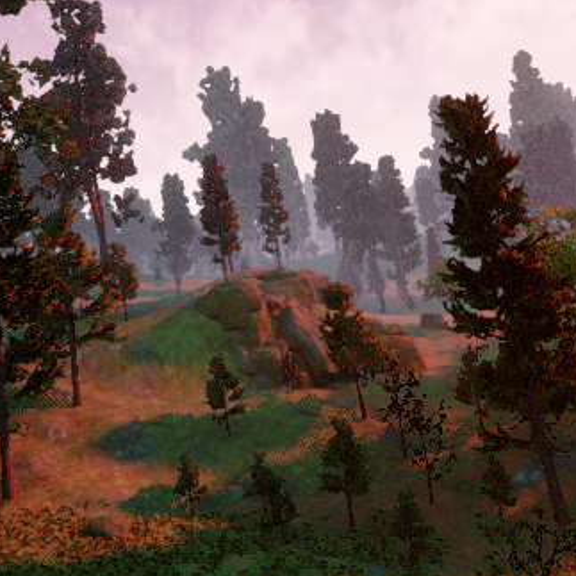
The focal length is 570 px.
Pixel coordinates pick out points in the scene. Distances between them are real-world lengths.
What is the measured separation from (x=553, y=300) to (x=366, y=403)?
25440 mm

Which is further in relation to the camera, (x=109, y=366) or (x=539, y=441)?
(x=109, y=366)

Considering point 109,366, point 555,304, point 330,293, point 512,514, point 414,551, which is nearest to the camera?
point 555,304

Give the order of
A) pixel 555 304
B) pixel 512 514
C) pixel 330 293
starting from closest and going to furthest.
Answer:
pixel 555 304, pixel 512 514, pixel 330 293

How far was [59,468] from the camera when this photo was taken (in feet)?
130

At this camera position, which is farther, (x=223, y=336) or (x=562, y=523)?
(x=223, y=336)

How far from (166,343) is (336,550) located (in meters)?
31.8

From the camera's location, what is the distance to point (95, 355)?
191ft

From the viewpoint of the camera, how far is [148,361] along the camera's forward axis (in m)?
57.7

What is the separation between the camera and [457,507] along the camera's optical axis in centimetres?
3746

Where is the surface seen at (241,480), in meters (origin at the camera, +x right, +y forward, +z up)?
(-3.30, 41.15, -13.01)

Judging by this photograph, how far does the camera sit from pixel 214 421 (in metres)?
48.0

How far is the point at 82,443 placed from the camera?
42557 mm

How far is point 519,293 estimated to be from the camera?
33.5m

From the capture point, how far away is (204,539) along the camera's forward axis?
32902mm

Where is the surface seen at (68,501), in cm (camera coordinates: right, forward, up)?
(-1340, 3598, -1274)

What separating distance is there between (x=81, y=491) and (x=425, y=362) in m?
43.1

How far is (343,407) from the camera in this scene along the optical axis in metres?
51.9

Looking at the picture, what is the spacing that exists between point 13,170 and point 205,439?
2427 cm

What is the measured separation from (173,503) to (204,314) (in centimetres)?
2593

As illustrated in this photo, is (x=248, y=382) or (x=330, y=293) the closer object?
(x=330, y=293)

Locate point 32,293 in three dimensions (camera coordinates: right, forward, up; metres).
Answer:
(-15.61, 34.57, -0.17)

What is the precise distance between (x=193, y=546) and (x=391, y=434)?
20593mm
